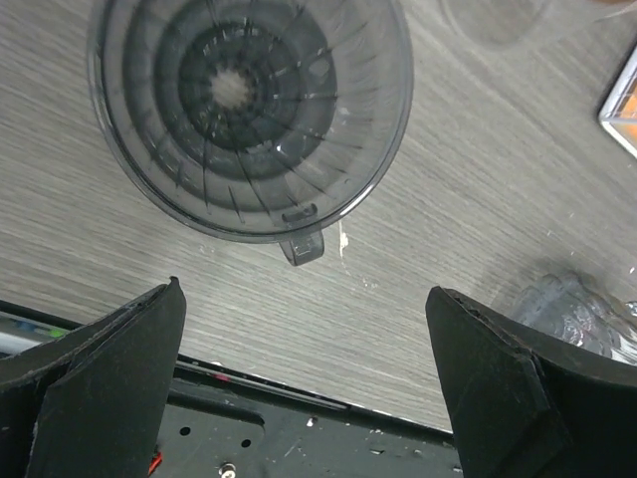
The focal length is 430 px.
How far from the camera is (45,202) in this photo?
19.9cm

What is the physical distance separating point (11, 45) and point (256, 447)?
0.832 ft

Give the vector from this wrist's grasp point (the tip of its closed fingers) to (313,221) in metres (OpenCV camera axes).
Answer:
(0.002, -0.025, 0.011)

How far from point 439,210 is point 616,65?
0.533 ft

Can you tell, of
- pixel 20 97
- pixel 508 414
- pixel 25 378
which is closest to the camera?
pixel 25 378

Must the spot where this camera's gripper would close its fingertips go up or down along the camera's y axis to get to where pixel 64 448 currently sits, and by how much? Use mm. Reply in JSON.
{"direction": "down", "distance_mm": 18}

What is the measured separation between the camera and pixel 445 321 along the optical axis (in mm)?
128

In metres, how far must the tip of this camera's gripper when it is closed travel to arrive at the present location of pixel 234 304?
0.11

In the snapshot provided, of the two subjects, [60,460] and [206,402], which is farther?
[206,402]

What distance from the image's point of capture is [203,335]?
0.25 meters

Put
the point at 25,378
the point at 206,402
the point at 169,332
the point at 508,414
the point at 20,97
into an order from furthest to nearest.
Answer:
the point at 206,402 → the point at 20,97 → the point at 169,332 → the point at 508,414 → the point at 25,378

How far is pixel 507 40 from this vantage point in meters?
0.26

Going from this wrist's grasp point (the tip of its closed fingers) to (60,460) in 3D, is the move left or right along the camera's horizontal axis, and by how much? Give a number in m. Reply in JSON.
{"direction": "left", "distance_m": 0.041}

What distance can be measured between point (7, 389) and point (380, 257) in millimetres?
229

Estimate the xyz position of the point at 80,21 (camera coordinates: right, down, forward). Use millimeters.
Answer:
(-102, -93, 182)

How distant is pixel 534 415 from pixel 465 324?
3.4 centimetres

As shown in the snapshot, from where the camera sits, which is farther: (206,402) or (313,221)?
(206,402)

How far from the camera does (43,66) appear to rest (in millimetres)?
182

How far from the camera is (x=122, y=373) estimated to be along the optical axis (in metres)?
0.10

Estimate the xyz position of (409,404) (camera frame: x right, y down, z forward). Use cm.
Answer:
(6.9, 12.5, 32.4)

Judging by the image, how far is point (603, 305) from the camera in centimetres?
30.0

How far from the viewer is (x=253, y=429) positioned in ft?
0.89

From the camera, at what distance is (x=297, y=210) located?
16.6 centimetres

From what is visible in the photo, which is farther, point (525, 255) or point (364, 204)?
point (525, 255)

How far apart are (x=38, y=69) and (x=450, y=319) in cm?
19.4

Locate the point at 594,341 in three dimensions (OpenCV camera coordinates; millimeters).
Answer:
(193, 71, 298)

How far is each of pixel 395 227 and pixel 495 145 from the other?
0.279 feet
